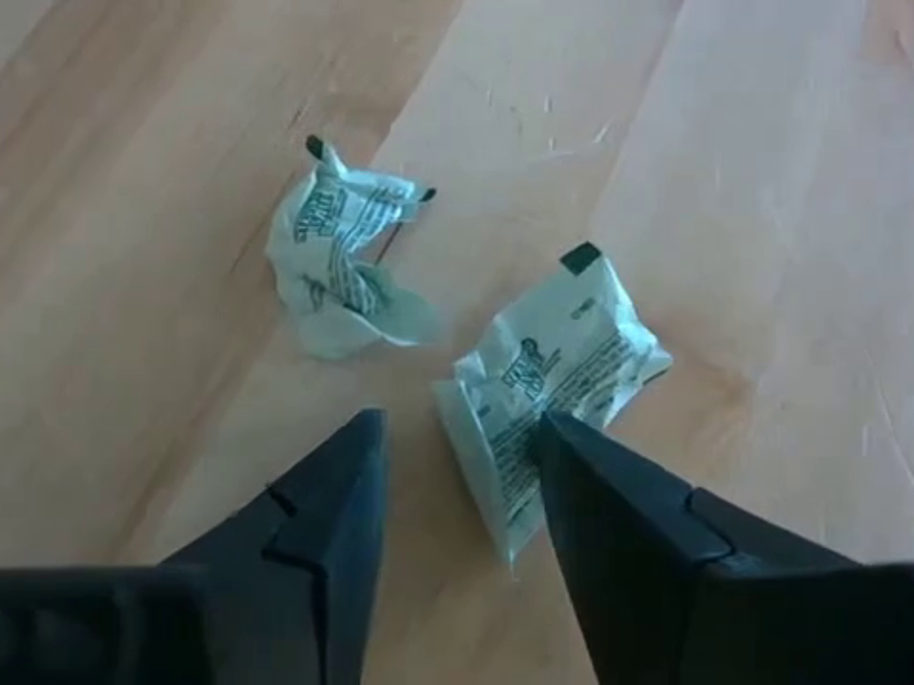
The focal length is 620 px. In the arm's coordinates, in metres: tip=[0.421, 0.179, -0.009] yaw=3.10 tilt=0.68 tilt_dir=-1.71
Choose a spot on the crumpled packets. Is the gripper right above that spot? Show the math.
Crumpled packets: at (545, 389)
Going straight down, the gripper lands at: (477, 444)
Gap right in the picture ≈ 0.013 m
Gap up in the picture ≈ 0.010 m
Picture right, in the arm's axes = (cos(yaw), sin(yaw)) = (cos(3.10), sin(3.10)) = (-0.999, 0.042)
Picture up, in the arm's axes = (-sin(yaw), cos(yaw)) = (-0.042, -0.999)
Move = gap right × picture right + gap up × picture up = 0.013 × (-0.999, 0.042) + 0.010 × (-0.042, -0.999) = (-0.013, -0.009) m
Goal = tip + move = (0.421, 0.179) + (-0.013, -0.009) = (0.408, 0.170) m
Length of the move = √((-0.013)² + (-0.009)²) = 0.016 m
Lined up (within 0.02 m)? 0.016 < 0.02, so yes
